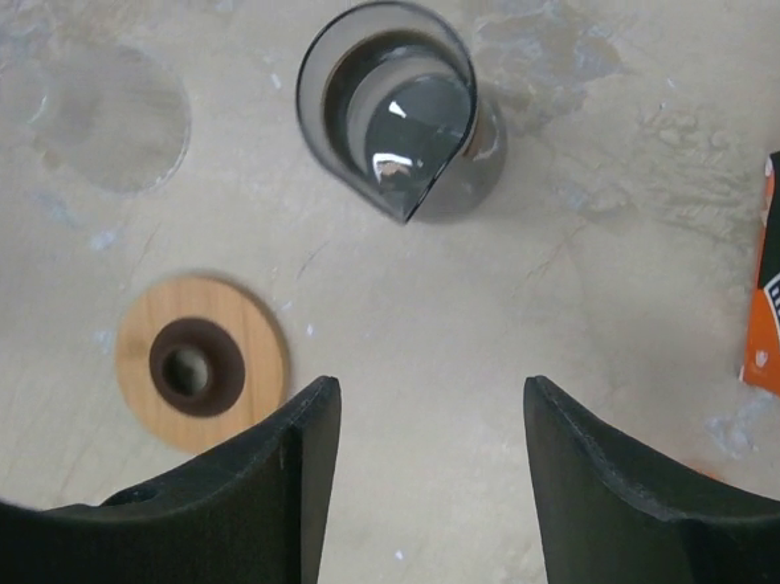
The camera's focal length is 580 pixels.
Must the end effector translate rightward to align with the wooden disc at (201, 367)? Write 1 for yes and 0 for no. 0
Does the TCP fall short of the wooden disc at (201, 367) after 60 mm along its heading? Write 1 for yes and 0 for no. 1
